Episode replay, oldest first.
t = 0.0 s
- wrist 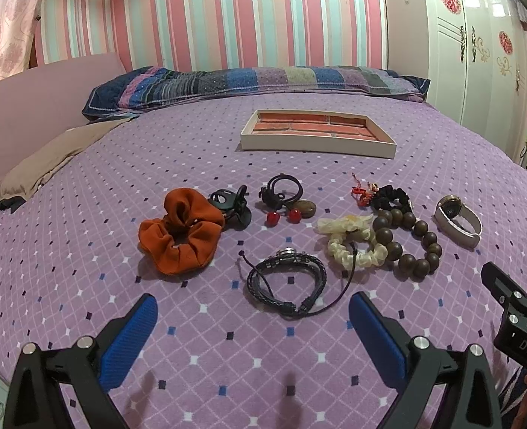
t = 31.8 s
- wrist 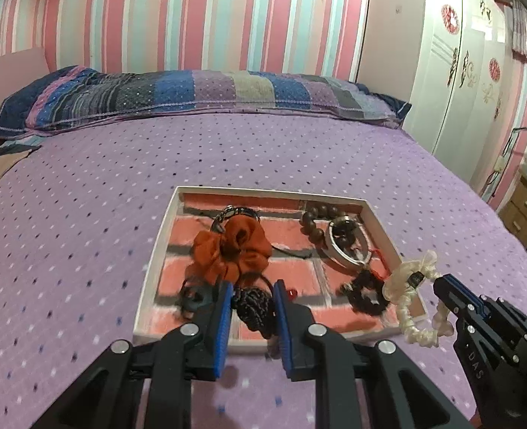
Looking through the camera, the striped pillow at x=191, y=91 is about 79.0 cm away.
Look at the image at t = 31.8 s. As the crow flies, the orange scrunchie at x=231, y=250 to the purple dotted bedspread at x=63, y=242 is 28.0 cm.
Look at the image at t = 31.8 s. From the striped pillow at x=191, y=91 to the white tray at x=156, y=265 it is 78.4 cm.
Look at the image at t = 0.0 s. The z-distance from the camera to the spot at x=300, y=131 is 56.2 cm.
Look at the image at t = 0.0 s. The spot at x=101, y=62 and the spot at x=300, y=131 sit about 174.9 cm from each other.
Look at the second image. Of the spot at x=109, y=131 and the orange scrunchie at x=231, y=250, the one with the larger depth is the spot at x=109, y=131.
